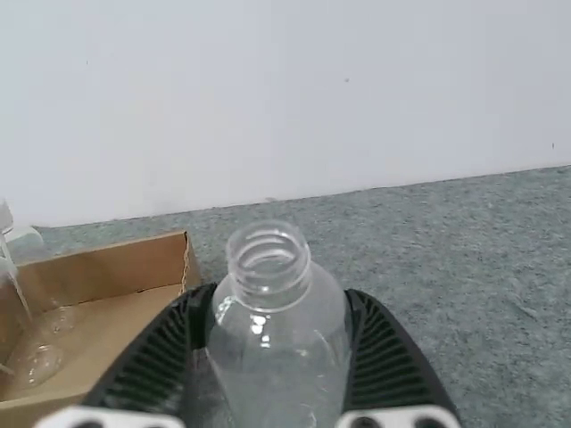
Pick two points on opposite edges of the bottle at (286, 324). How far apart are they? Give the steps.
True size ≈ 4.0 cm
Edges: (210, 324), (350, 324)
Size in the image = 350 - 210 = 140 px
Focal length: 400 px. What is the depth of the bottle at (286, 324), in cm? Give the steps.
Distance from the camera = focal length × true size / size in the image = 400 × 4.0 / 140 = 11.4 cm
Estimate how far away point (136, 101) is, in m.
0.433
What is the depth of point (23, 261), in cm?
31.5
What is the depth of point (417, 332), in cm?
29.0
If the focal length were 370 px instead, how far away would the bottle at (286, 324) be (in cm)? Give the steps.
Distance from the camera = focal length × true size / size in the image = 370 × 4.0 / 140 = 10.6 cm
